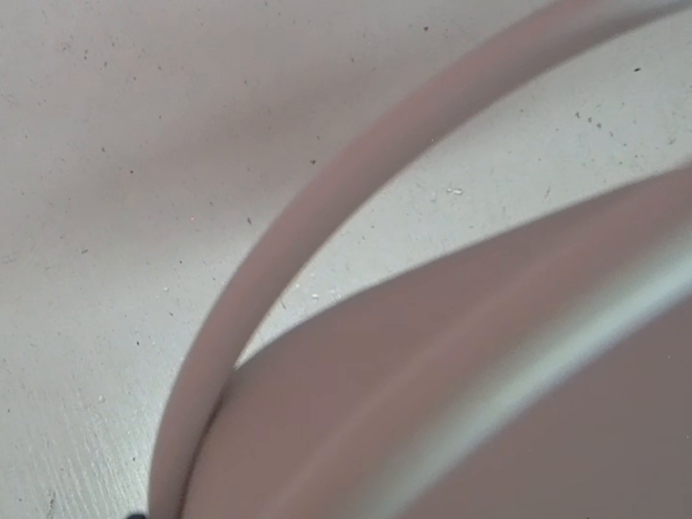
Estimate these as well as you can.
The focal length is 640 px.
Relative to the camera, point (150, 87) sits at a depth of 25 cm.
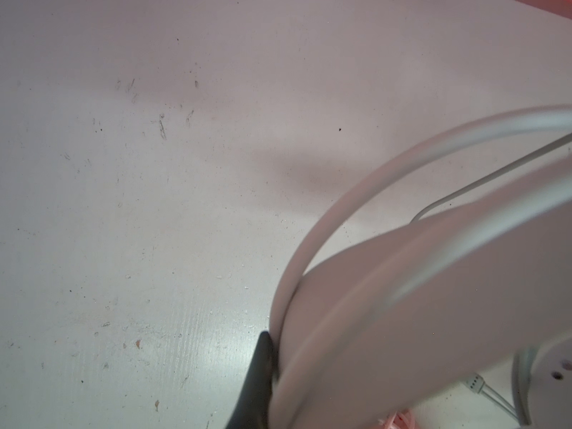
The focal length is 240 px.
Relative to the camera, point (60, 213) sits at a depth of 21 cm.
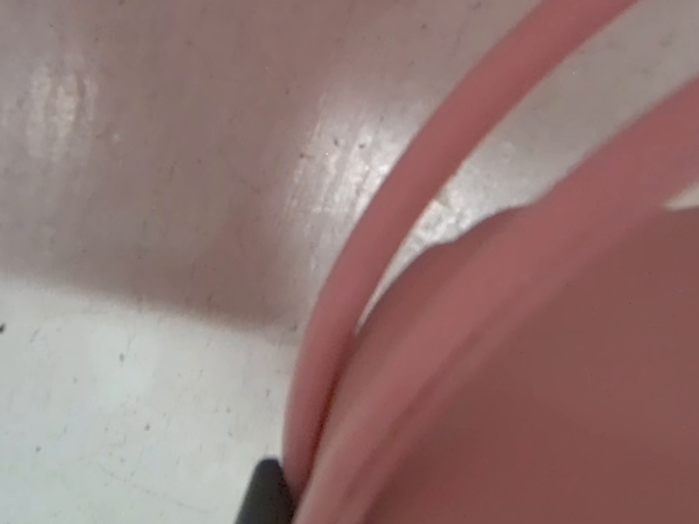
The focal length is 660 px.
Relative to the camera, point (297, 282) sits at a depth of 11 cm.
